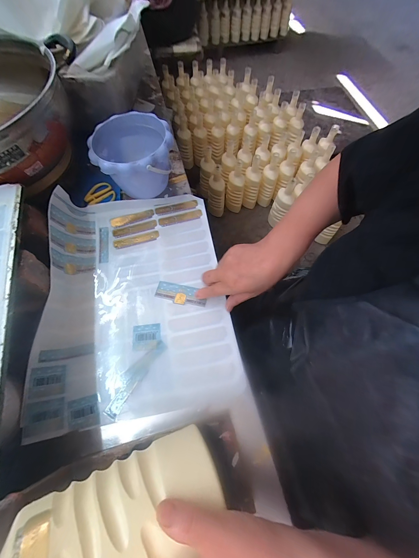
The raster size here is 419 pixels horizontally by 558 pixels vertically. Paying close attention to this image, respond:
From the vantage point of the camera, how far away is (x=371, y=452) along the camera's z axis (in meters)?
0.203

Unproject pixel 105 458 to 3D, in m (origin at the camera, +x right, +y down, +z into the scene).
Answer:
(-0.144, 0.249, 0.314)

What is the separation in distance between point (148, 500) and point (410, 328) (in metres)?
0.266

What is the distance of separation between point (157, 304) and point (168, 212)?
0.686ft

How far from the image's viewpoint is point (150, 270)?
44.1cm

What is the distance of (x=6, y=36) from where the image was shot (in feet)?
1.344

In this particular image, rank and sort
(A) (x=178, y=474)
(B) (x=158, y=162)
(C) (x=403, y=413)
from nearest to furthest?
(C) (x=403, y=413) < (A) (x=178, y=474) < (B) (x=158, y=162)

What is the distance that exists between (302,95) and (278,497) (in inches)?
93.63

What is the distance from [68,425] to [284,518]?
34.1 cm

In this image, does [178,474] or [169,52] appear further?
[169,52]

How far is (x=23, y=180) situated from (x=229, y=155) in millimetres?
929

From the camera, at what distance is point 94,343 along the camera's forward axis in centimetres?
38.9

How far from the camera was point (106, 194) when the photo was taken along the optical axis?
507 mm

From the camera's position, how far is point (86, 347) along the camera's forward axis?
0.387 m

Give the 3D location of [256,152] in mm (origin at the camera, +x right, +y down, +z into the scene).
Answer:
(238, -639, 1140)

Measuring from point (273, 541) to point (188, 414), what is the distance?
0.576 ft

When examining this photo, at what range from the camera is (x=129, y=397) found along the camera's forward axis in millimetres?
356

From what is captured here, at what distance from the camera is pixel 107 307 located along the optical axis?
41.0 centimetres

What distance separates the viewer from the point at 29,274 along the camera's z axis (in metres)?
0.333

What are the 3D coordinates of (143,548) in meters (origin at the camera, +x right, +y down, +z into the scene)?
(-0.055, 0.225, 0.189)

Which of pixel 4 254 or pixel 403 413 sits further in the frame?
pixel 4 254

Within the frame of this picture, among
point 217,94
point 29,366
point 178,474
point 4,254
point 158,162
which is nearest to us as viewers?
point 178,474

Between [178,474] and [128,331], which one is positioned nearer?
[178,474]
